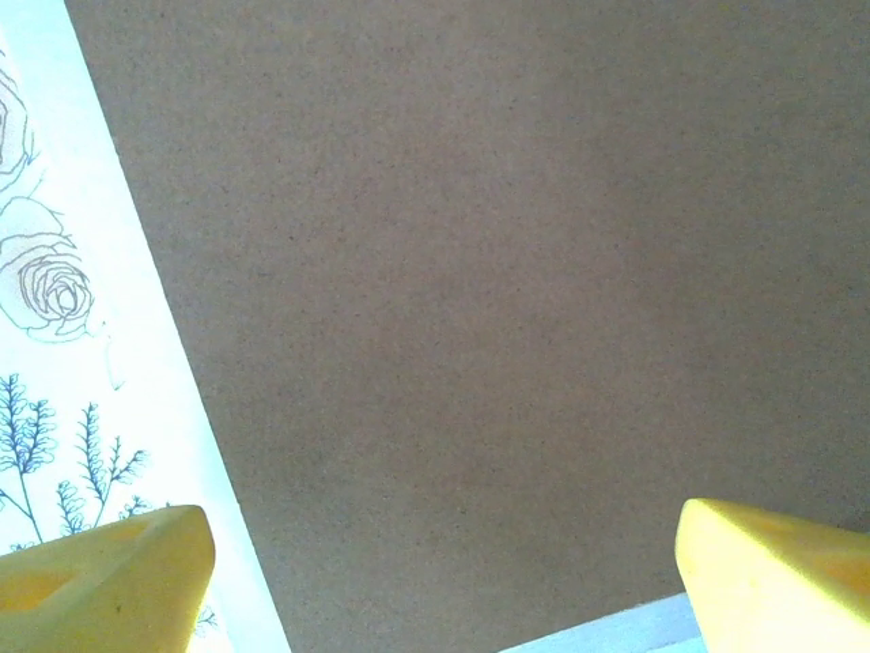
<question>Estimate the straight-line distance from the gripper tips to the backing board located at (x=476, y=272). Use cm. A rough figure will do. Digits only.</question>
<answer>6</answer>
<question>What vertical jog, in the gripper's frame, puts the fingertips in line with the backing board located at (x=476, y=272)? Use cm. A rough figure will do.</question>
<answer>3 up</answer>
